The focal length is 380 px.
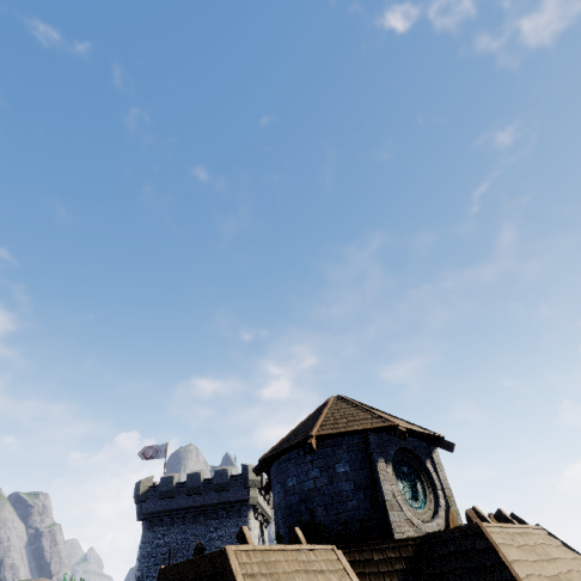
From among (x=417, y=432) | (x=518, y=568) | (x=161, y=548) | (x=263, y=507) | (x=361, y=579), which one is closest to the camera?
(x=518, y=568)

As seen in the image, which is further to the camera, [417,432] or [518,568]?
[417,432]

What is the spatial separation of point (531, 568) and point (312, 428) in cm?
586

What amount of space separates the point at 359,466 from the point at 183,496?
29562mm

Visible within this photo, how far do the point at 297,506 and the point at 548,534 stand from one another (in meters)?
6.33

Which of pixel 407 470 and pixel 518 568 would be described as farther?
pixel 407 470

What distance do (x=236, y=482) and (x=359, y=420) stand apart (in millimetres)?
27235

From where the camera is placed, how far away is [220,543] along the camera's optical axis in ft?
103

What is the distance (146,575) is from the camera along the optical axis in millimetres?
30174

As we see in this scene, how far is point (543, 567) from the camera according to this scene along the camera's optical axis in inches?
307

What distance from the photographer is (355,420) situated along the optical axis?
38.7ft

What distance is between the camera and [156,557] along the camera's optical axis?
102ft

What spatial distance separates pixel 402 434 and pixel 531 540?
3.44 meters

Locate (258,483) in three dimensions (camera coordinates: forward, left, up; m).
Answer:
(33.97, 2.98, -18.73)

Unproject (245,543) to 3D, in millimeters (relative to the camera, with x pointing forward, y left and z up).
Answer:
(7929, 981, -5691)

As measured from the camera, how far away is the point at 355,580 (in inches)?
324

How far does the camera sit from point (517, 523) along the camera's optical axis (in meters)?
9.51

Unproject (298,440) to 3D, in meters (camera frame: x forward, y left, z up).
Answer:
(11.21, -0.20, -4.84)

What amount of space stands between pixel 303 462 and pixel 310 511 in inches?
51.0

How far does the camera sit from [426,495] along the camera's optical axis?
11.4m

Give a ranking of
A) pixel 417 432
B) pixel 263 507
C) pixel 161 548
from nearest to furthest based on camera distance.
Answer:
pixel 417 432, pixel 161 548, pixel 263 507

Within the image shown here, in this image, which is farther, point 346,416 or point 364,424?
point 346,416

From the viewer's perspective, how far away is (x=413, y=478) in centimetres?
1151
